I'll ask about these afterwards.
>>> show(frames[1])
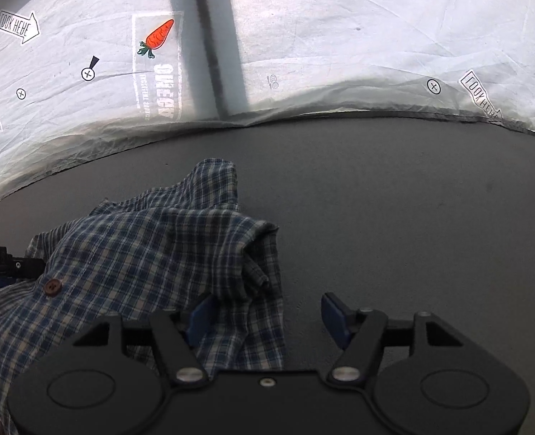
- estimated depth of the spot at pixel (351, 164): 28 centimetres
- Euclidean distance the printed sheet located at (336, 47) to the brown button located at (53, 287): 41 centimetres
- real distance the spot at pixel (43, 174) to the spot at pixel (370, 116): 62 centimetres
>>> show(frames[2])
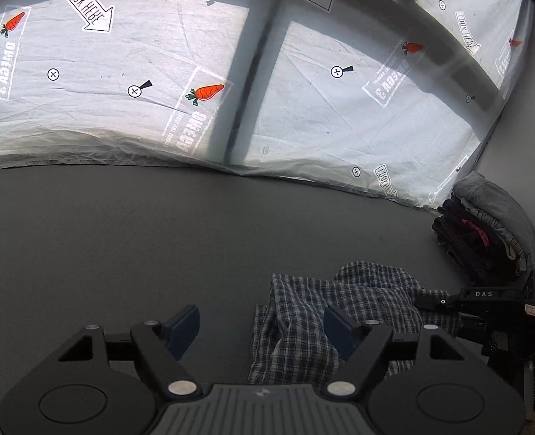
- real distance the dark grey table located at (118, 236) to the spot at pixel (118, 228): 2 centimetres
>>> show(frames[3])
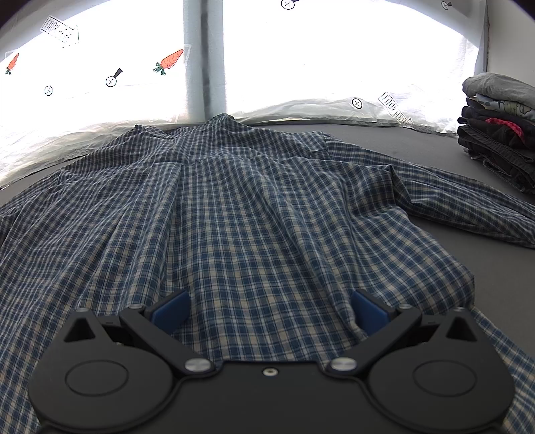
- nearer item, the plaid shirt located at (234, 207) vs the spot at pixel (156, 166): the plaid shirt located at (234, 207)
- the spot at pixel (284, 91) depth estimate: 49 centimetres
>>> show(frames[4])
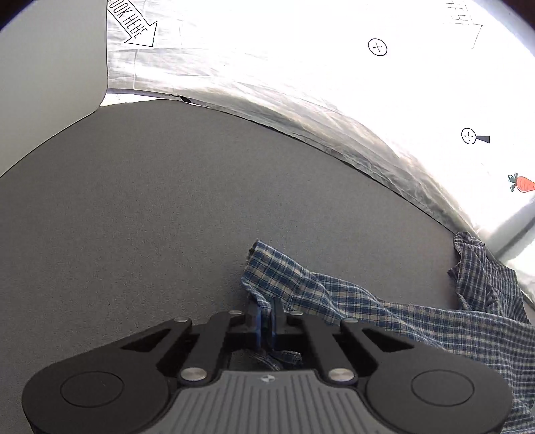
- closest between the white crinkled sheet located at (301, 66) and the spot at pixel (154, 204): the spot at pixel (154, 204)
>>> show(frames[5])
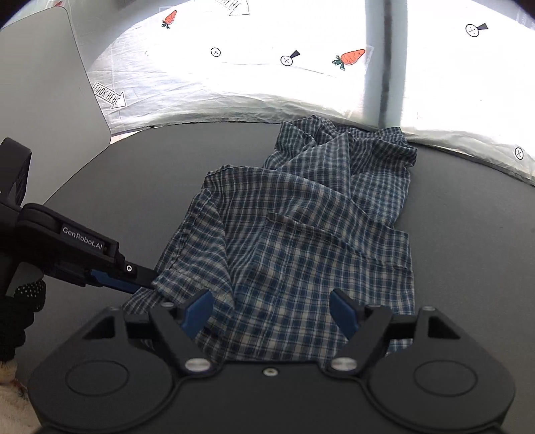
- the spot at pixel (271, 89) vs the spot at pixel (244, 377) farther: the spot at pixel (271, 89)
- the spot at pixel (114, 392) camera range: 4 centimetres
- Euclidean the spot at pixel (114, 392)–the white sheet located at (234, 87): 65 centimetres
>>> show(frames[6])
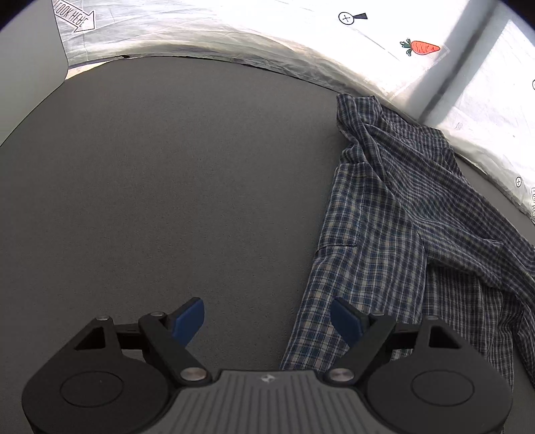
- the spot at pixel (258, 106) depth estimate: 33 centimetres
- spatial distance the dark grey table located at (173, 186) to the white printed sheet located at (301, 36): 38 centimetres
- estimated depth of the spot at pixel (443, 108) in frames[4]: 26 centimetres
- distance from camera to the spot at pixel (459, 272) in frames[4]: 25 centimetres
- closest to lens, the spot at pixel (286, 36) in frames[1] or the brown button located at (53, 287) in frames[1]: the brown button located at (53, 287) in frames[1]
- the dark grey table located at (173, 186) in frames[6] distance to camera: 24 centimetres
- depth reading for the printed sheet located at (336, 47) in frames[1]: 32 centimetres
